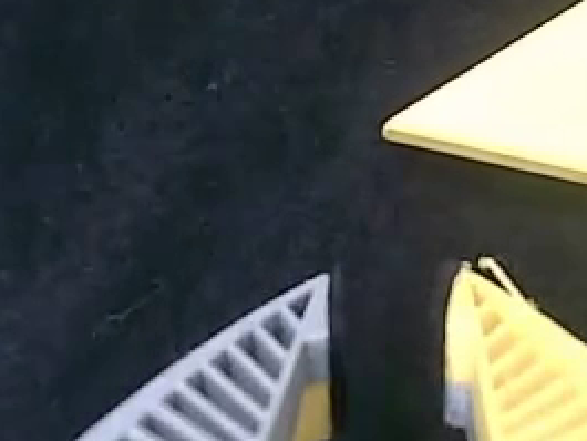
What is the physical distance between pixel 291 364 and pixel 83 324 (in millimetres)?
43

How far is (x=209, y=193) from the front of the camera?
14.7 cm

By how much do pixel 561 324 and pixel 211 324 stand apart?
4.9cm

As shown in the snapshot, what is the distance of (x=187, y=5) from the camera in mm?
152

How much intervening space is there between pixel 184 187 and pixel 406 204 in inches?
1.26

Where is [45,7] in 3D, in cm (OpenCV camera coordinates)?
(-3.6, -3.2, 15.2)

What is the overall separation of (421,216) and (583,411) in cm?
4.9

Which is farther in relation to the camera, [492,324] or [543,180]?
[543,180]

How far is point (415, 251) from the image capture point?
14.4 centimetres

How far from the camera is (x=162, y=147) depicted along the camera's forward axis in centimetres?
14.8

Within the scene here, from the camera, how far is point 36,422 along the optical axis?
0.142m

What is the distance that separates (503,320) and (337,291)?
3.0 centimetres

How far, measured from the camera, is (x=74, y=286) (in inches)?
5.70

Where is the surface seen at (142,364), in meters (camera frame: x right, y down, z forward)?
(-0.020, 0.020, 0.143)

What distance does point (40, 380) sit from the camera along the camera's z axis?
14.2 centimetres

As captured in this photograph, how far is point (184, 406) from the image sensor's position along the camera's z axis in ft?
0.354

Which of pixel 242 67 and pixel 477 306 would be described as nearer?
pixel 477 306

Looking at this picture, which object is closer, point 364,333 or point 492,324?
point 492,324

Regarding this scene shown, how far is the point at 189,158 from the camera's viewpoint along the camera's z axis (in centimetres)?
14.8

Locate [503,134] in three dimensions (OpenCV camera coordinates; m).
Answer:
(0.030, -0.012, 0.141)
